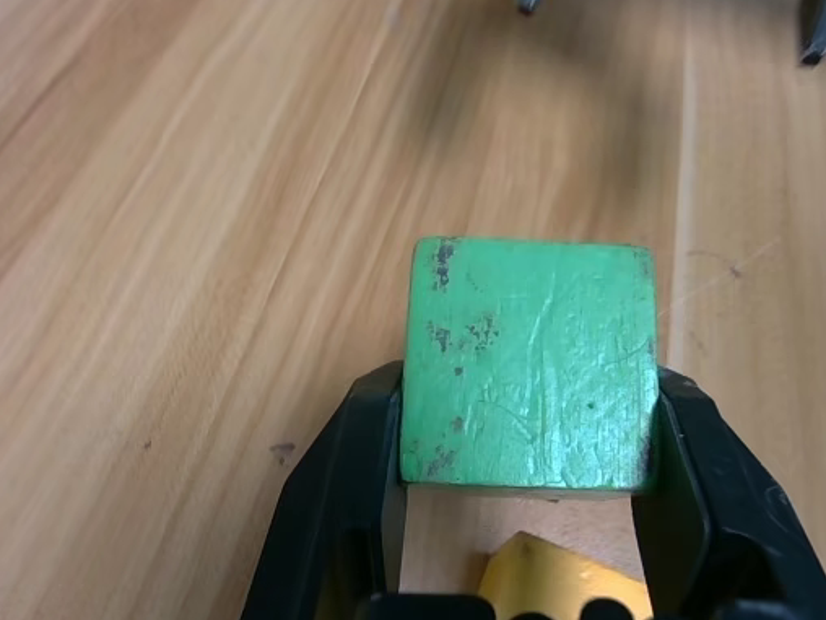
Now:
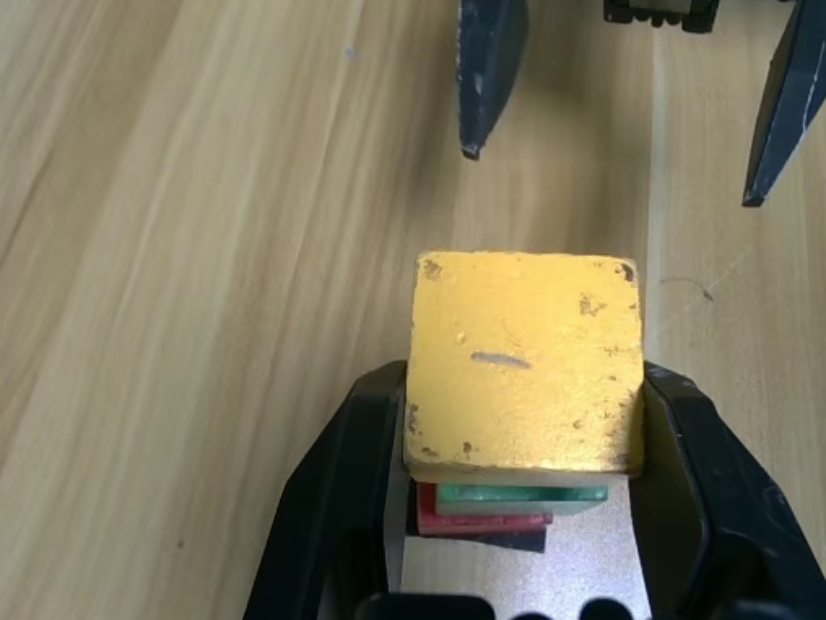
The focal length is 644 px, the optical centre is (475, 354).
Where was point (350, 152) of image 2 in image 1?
[383, 96]
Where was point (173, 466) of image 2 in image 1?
[149, 360]
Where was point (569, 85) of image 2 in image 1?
[604, 73]
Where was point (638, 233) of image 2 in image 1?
[667, 207]
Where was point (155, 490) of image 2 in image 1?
[124, 382]
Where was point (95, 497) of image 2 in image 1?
[54, 380]
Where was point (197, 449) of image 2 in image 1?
[180, 347]
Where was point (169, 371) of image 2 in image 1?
[163, 266]
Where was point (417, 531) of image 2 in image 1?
hidden
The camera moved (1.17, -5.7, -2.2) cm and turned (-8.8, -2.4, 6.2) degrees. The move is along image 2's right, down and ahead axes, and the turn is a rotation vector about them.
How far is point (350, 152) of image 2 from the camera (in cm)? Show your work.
In image 1: (383, 96)
Lens distortion: small
Without the rotation = (383, 96) rotated by (8.8, 2.4, -6.2) degrees = (370, -14)
Disparity in y = -14 - 152 = -166 px
Pixels from centre = -14 - 354 = -368 px
Depth = (focal length * move down - pixels from centre * move ahead) / disparity = (644 * (-5.7) - (-368) * (-2.2)) / (-166) = (-3670.8 - 809.6) / (-166) = -4480.4 / (-166) = 27.0 cm
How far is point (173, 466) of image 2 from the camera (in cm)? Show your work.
In image 1: (149, 360)
Lens distortion: small
Without the rotation = (149, 360) rotated by (8.8, 2.4, -6.2) degrees = (178, 295)
Disparity in y = 295 - 466 = -171 px
Pixels from centre = 295 - 354 = -59 px
Depth = (focal length * move down - pixels from centre * move ahead) / disparity = (644 * (-5.7) - (-59) * (-2.2)) / (-171) = (-3670.8 - 129.8) / (-171) = -3800.6 / (-171) = 22.2 cm
